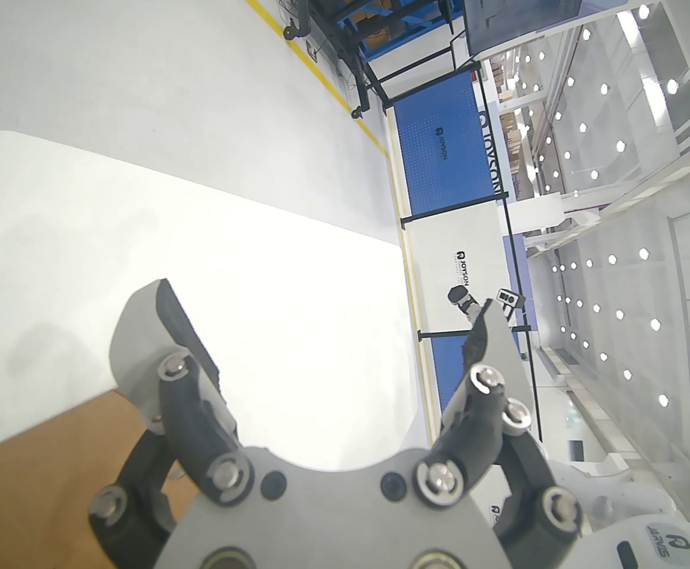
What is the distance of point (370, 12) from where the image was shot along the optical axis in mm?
2210

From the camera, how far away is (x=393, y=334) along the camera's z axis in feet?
2.730

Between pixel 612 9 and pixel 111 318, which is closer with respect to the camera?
pixel 111 318

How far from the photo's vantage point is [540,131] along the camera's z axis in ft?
17.259

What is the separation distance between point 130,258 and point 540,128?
22.978ft

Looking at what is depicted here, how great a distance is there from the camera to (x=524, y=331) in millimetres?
2984

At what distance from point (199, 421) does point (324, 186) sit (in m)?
1.929

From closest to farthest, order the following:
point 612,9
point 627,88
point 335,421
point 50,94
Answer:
point 335,421 → point 50,94 → point 612,9 → point 627,88

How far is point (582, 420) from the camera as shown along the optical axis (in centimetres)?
512.0

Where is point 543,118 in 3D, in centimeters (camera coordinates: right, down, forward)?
(361.0, -302.1, 499.3)

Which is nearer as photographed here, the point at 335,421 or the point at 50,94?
the point at 335,421

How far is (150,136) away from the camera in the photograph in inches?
34.10

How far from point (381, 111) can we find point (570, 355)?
252.49 inches

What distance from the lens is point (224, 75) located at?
120.0 cm

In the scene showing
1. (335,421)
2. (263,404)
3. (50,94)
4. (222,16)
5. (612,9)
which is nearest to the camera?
(263,404)

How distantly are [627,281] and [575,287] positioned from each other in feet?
3.898

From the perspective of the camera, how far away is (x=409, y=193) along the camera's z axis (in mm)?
3551

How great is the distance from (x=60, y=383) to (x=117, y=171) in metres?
0.161

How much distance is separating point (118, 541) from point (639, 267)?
653.7 centimetres

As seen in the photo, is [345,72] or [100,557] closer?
[100,557]

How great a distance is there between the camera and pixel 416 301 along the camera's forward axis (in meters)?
3.480

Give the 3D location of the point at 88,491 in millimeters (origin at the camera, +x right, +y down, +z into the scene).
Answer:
(-170, 137, 163)

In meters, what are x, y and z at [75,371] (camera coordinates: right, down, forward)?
(-0.179, 0.058, 0.171)
